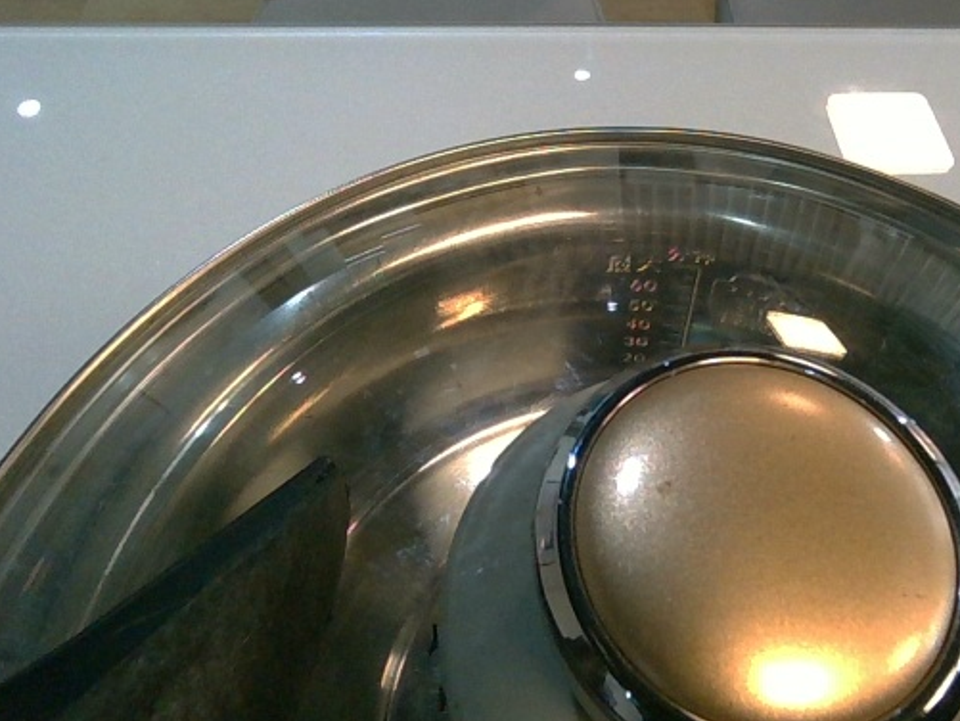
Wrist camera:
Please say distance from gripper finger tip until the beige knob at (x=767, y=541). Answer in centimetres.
~2.9 cm
